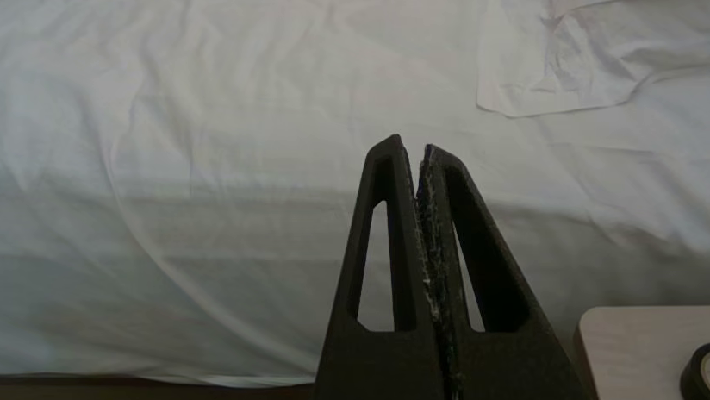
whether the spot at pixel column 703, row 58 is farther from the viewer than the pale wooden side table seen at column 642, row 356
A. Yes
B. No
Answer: A.
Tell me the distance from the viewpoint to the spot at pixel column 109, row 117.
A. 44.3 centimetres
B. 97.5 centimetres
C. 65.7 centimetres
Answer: A.
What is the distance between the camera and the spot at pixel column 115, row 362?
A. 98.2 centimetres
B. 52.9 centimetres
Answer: B.
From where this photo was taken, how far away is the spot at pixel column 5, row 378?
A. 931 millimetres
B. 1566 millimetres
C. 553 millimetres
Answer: C.
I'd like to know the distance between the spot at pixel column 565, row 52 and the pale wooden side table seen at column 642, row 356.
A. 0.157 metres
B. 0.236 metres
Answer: B.
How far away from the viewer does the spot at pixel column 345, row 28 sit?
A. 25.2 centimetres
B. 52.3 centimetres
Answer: B.
